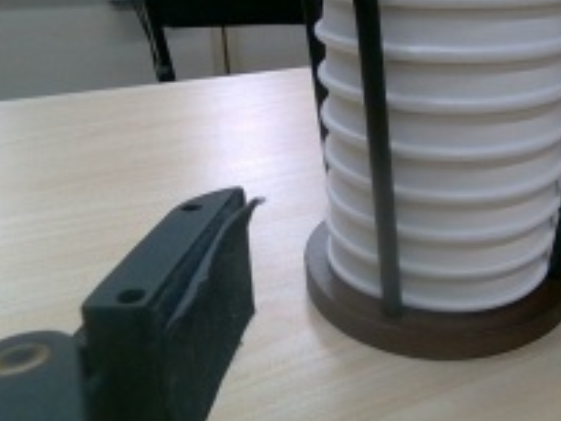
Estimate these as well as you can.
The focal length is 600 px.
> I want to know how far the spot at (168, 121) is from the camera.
0.427 m
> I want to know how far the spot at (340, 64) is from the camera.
0.181 m
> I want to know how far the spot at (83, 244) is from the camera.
0.282 m
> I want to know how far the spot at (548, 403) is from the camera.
0.170 m
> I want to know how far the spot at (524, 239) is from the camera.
0.187 m
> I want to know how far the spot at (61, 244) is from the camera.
0.283 m
